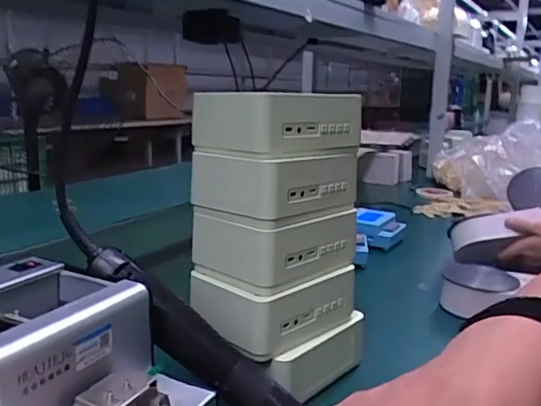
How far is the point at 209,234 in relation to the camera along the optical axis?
19.37 inches

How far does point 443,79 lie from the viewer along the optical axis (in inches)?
59.77

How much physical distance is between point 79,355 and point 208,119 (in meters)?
0.237

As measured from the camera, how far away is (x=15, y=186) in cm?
205.5

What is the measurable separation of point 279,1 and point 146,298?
2.328 feet

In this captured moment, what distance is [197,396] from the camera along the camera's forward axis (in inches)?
14.47

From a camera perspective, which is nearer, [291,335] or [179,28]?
[291,335]

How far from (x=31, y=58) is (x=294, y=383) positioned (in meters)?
1.526

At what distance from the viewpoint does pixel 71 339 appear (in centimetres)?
31.7

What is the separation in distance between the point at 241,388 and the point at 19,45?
159.8 centimetres

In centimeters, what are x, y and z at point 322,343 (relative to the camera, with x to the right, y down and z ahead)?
(4.9, 13.2, 50.6)

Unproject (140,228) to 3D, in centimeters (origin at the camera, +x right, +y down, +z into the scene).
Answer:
(-27.9, 5.4, 115.2)

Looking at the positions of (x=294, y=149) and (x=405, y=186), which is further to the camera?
(x=405, y=186)

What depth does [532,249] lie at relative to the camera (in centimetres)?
78.1

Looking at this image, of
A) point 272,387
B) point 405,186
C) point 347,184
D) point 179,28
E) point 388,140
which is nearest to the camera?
point 272,387

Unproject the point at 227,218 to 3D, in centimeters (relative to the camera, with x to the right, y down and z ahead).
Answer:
(-3.8, 1.4, 47.5)

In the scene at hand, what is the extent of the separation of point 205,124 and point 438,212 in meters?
0.880

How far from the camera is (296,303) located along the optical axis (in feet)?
1.569

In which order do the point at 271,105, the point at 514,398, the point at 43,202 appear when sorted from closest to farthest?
the point at 514,398
the point at 271,105
the point at 43,202

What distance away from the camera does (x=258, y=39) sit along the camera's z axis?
1469 millimetres

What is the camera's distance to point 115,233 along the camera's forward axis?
1.136 m

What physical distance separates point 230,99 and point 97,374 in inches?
9.61

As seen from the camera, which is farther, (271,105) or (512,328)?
(271,105)
